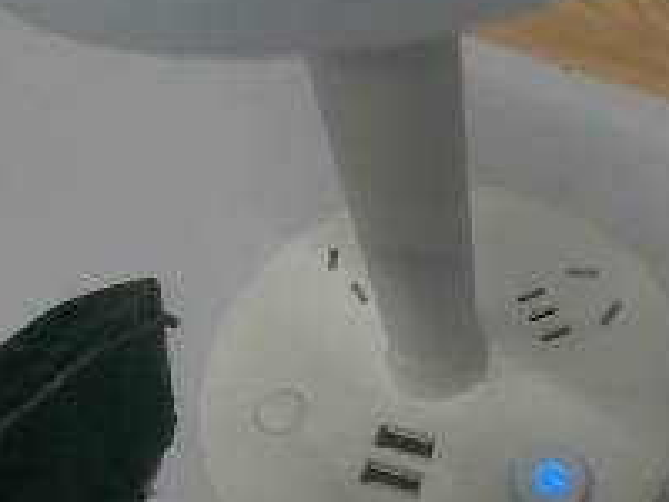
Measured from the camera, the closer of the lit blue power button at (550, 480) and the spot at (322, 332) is the lit blue power button at (550, 480).
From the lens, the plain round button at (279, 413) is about 0.170 m away.
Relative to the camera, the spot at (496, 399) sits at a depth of 0.159 m.
